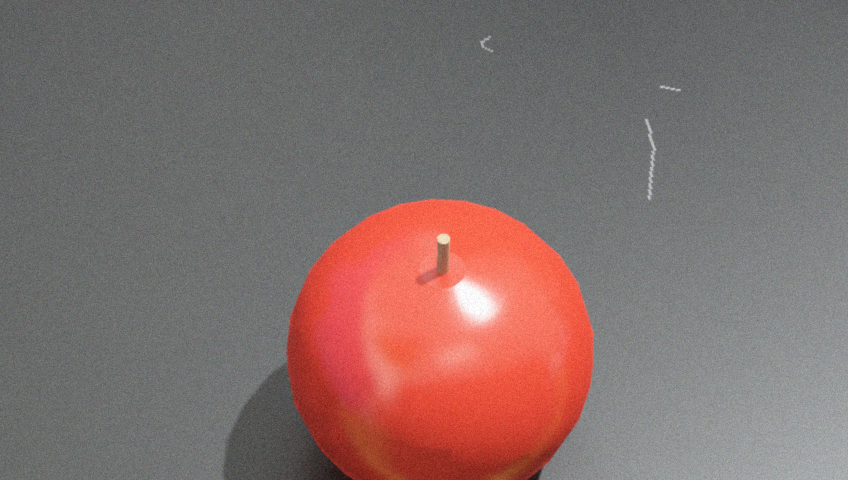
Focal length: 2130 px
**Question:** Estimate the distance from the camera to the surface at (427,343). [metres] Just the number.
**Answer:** 0.414

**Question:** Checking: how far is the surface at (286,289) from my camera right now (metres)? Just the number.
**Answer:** 0.490

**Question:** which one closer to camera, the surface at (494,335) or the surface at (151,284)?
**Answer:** surface at (494,335)

